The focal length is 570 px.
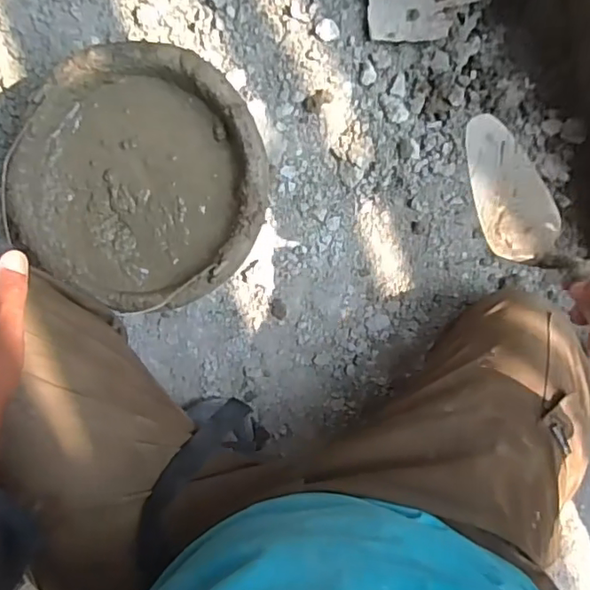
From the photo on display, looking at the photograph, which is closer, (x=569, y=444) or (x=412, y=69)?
(x=569, y=444)

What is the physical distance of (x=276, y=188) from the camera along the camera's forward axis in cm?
71.1

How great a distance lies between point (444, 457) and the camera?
50.5 cm

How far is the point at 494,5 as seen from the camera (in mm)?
709

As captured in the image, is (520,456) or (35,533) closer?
(35,533)

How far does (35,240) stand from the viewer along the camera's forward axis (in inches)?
21.83

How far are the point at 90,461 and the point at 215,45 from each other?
1.668ft

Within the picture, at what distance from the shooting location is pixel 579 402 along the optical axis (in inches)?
22.52

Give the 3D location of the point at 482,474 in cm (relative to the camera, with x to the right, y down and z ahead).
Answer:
(16.2, 15.8, 48.9)

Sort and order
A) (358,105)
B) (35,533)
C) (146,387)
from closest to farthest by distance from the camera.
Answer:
(35,533)
(146,387)
(358,105)

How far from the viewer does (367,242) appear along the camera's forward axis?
73.0 centimetres

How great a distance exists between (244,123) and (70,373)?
28.3 cm

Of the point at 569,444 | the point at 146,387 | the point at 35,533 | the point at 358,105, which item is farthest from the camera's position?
the point at 358,105

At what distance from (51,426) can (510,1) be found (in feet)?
2.199

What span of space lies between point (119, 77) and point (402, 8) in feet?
1.095

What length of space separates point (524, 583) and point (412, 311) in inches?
14.17

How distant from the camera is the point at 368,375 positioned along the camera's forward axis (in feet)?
2.444

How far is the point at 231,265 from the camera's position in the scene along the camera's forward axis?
561 millimetres

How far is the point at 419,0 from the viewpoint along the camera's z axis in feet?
2.251

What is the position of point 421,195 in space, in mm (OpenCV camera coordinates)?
(153, -117, 724)

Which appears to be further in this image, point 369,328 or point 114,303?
point 369,328

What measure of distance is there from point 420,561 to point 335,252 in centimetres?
44.8

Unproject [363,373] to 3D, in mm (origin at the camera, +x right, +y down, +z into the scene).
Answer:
(88, 108, 745)
